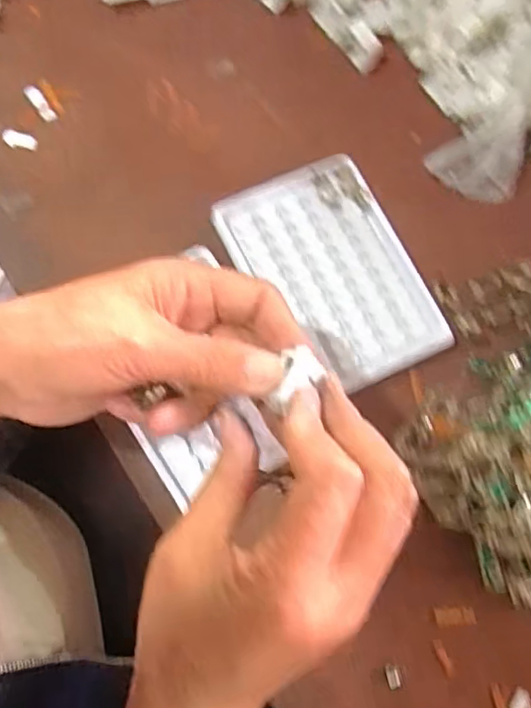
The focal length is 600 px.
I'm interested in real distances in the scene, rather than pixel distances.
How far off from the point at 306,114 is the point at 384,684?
35.2 cm

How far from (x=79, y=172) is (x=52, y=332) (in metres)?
0.181

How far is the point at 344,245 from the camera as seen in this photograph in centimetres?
36.8

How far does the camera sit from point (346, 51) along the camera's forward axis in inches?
16.69

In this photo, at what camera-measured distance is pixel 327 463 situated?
0.207 m

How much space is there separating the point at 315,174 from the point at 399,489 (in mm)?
222

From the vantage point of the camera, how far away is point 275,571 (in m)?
0.197

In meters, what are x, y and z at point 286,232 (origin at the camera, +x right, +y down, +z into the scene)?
(0.011, -0.072, 0.367)

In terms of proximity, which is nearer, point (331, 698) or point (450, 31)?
point (331, 698)

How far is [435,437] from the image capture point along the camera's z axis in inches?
13.55

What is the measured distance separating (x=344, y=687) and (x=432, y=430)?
0.148m

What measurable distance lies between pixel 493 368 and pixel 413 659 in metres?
0.172

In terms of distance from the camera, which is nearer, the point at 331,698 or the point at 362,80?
the point at 331,698

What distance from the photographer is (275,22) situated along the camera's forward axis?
0.421m

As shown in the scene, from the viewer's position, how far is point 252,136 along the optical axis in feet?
1.319

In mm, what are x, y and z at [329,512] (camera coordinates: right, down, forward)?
(21, 54, 202)

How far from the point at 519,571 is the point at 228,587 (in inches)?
7.58

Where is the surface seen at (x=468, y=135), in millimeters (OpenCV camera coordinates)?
(129, -139, 400)

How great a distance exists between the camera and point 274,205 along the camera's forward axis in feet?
1.210

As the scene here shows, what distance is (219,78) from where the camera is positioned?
0.406 metres
